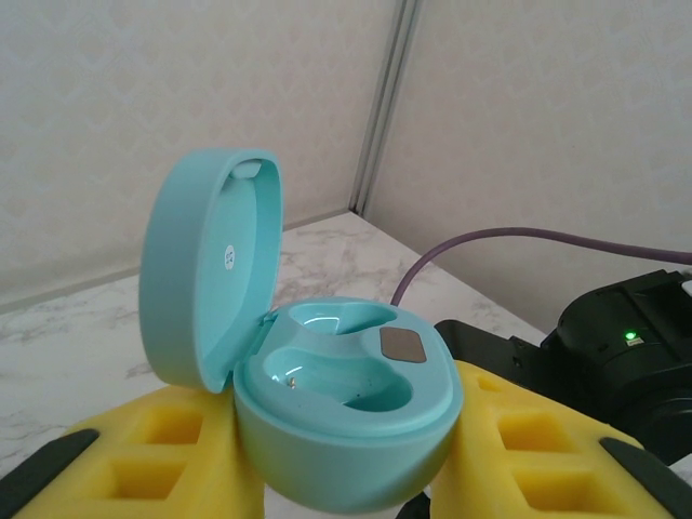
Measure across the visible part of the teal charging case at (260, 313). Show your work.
Actual span: about 6.6 cm
Opposite edges: (155, 201), (423, 487)
Span in pixels = sqrt((423 - 155)^2 + (487 - 201)^2) = 392 px
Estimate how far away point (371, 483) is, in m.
0.069
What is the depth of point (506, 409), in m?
0.075
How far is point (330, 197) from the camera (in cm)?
93.1
